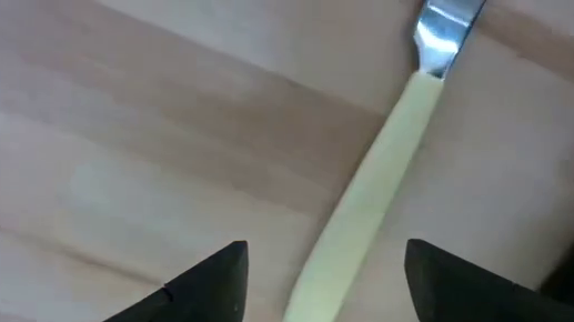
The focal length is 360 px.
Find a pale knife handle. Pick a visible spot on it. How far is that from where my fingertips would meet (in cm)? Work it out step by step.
Where the fingertips would meet: at (336, 258), depth ≈ 10.9 cm
Pale knife handle: at (339, 253), depth ≈ 12.9 cm
Ahead = object depth - fingertip depth = 12.9 - 10.9 = 2.0 cm
Right of the fingertips ≈ 0.3 cm
Down from the fingertips ≈ 0.2 cm
Total distance = √(ahead² + right² + down²) = √(2.0² + 0.3² + 0.2²) = 2.0 cm
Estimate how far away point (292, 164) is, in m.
0.125
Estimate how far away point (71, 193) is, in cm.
13.0
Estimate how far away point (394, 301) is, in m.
0.149
